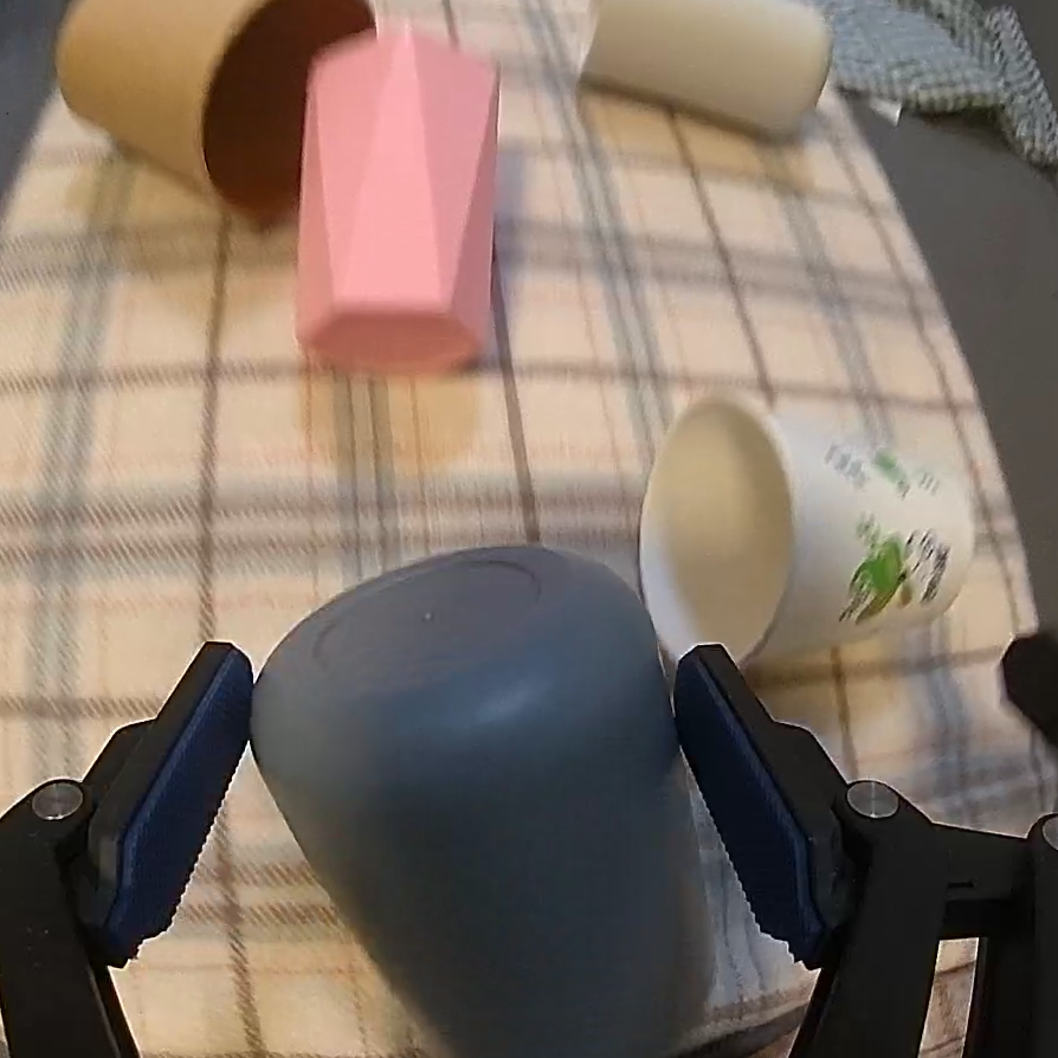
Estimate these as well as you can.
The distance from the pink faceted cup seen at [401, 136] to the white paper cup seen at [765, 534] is 14.1 centimeters.
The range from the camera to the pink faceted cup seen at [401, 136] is 18.6 centimeters.
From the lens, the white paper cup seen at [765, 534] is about 16.3 centimeters away.
